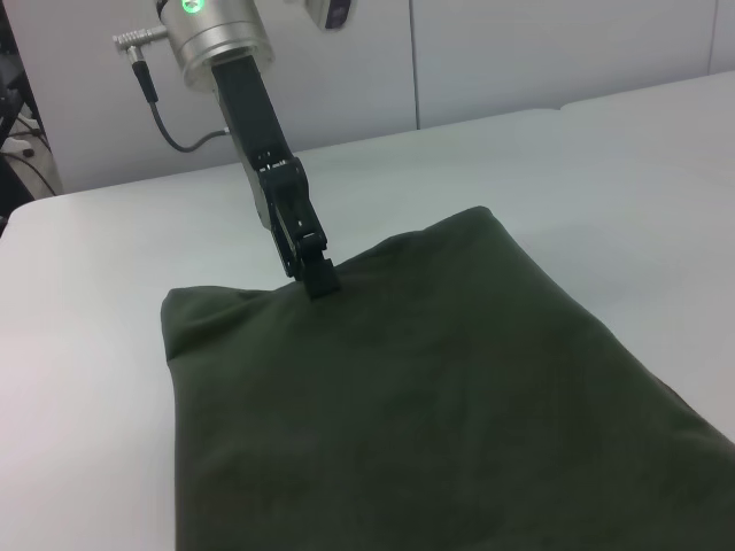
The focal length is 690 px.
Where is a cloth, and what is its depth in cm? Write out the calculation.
Position in the image: (442, 404)
Endpoints: (173, 379), (656, 379)
Size in the image = 656 - 173 = 483 px
True size ≈ 26.1 cm
Distance = focal length × true size / size in the image = 690 × 26.1 / 483 = 37.3 cm
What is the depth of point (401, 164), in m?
0.697
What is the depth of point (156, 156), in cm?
75.6
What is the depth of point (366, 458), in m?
0.326
